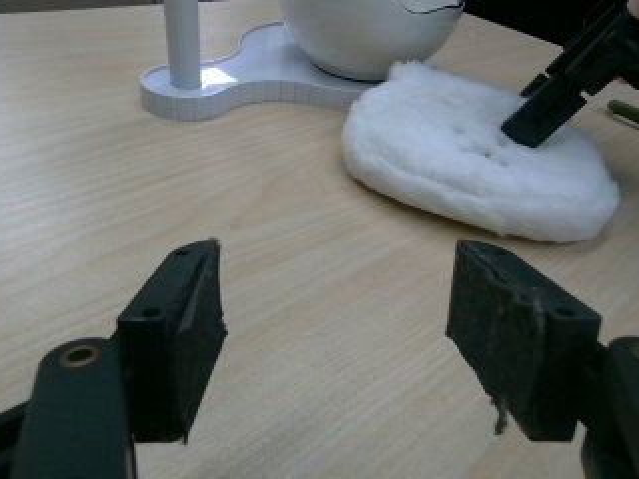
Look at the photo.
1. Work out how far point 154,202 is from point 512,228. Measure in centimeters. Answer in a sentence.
The Euclidean distance from point 154,202 to point 512,228 measures 17.4 cm.
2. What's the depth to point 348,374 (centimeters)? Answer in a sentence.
The camera depth at point 348,374 is 14.7 cm.
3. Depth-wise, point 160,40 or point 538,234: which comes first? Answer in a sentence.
In the comparison between point 160,40 and point 538,234, the closer to the camera is point 538,234.
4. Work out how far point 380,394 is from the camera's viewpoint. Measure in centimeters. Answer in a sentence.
Measured from the camera, point 380,394 is 14.4 cm away.
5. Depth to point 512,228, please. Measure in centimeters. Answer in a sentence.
The camera is separated from point 512,228 by 21.7 cm.
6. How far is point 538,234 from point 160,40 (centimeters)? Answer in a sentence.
Point 538,234 and point 160,40 sit about 33.5 cm from each other.
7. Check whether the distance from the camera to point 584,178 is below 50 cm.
yes
